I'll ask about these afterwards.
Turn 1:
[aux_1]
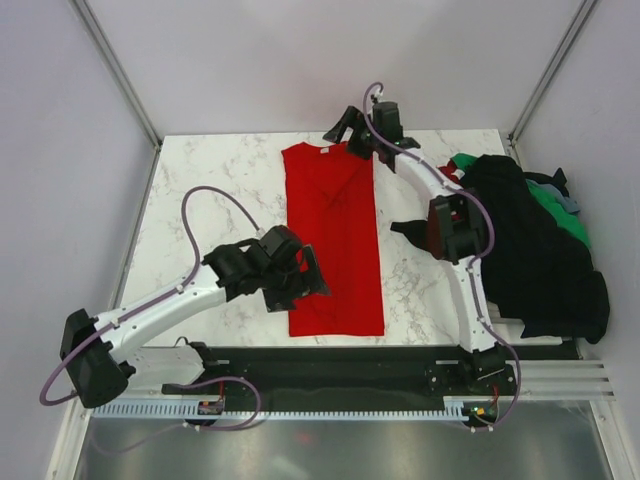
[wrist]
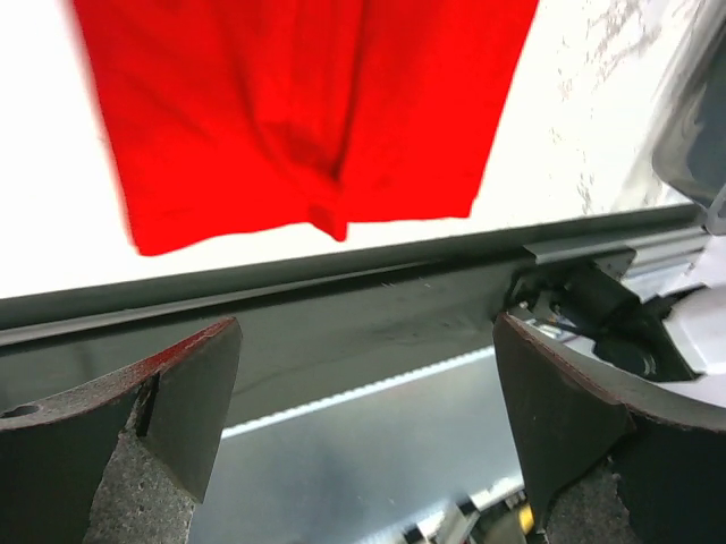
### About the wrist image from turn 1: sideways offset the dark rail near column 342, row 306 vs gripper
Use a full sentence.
Measured left/right from the fingertips, the dark rail near column 342, row 306 sits 19 mm left.

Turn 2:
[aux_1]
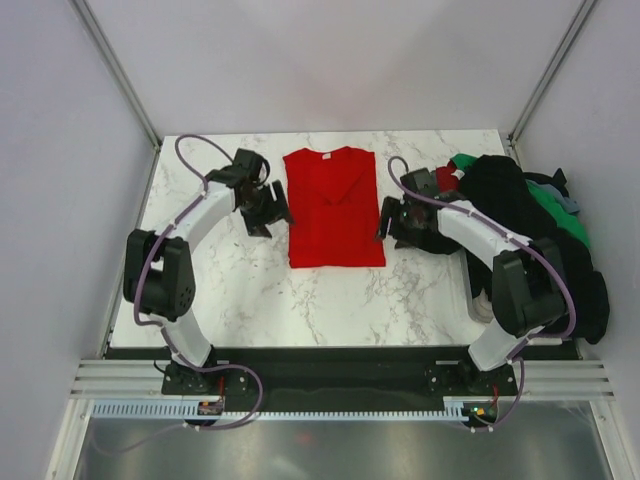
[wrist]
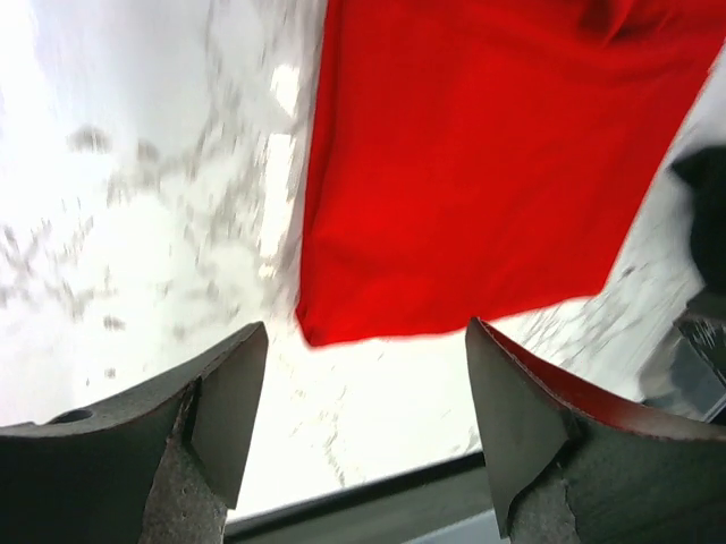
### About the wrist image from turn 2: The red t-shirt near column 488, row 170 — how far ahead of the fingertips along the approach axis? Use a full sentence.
The forward distance from the fingertips along the tool axis to the red t-shirt near column 488, row 170 is 126 mm.

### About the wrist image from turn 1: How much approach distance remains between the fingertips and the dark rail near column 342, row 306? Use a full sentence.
The approach depth from the fingertips to the dark rail near column 342, row 306 is about 115 mm.

